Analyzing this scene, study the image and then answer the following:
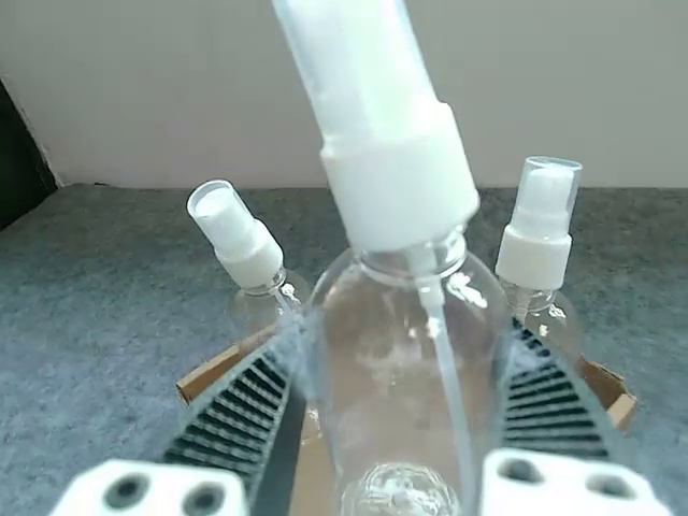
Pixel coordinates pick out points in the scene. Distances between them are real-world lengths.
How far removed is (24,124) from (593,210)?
53.3 cm

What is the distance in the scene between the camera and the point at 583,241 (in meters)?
0.35

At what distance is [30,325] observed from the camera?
0.36 meters

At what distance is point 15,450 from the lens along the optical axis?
27.6 cm

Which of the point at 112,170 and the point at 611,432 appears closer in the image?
the point at 611,432

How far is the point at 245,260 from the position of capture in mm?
188

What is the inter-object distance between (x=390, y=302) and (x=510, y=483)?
4.0cm

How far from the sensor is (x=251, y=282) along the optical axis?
197 mm

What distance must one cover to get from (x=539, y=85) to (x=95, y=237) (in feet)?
1.29

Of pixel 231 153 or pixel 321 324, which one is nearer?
pixel 321 324

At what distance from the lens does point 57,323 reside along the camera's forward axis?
358mm

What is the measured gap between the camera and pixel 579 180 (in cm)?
39.2

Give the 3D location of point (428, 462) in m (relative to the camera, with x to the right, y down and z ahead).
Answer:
(0.019, 0.047, 0.111)

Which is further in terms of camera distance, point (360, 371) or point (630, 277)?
point (630, 277)

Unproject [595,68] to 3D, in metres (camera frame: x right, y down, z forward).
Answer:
(0.174, -0.130, 0.338)

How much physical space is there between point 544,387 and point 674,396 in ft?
0.67

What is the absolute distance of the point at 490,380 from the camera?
10.3 cm

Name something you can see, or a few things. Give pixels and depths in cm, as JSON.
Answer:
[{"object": "capped bottle", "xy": [398, 356], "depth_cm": 10.2}]
